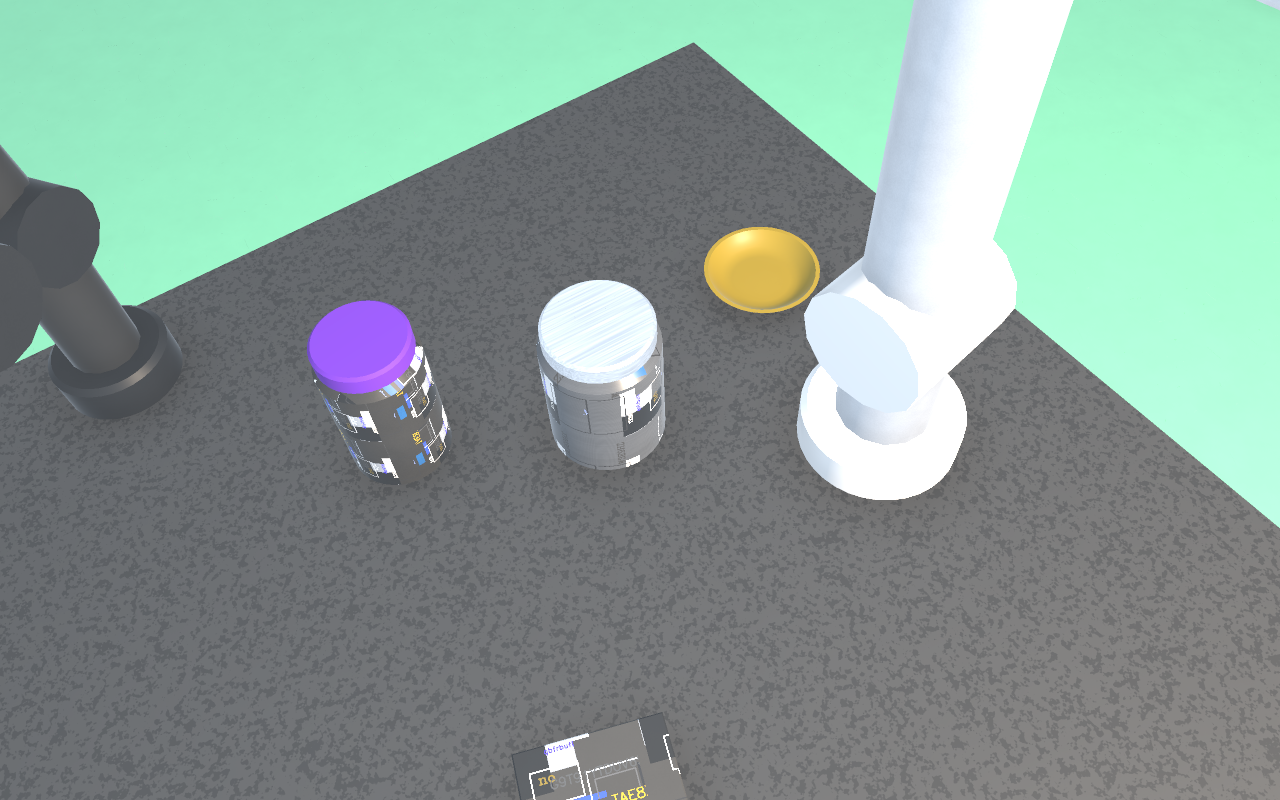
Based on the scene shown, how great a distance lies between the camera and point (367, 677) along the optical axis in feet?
2.003

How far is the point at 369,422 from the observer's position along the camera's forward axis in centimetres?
61.8

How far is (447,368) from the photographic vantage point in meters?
0.740

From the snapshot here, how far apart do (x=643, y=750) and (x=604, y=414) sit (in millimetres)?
194

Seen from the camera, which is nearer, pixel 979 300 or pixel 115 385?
pixel 979 300

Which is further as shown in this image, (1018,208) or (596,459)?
(1018,208)

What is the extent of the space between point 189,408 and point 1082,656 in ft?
1.989

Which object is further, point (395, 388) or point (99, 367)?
point (99, 367)

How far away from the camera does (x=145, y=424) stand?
2.368 feet

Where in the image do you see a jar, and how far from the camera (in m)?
(602, 373), 0.597 m

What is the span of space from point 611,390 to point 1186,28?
1845 millimetres

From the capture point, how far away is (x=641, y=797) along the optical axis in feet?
1.769

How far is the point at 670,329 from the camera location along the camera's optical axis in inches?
29.61

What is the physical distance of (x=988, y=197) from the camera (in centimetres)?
47.9

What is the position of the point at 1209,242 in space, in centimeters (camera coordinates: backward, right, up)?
(-164.5, 90.7, 25.1)

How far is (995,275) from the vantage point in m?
0.565

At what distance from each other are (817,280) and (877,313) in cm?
22.0

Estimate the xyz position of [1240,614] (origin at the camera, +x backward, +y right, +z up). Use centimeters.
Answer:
(-61.2, 35.6, -12.7)
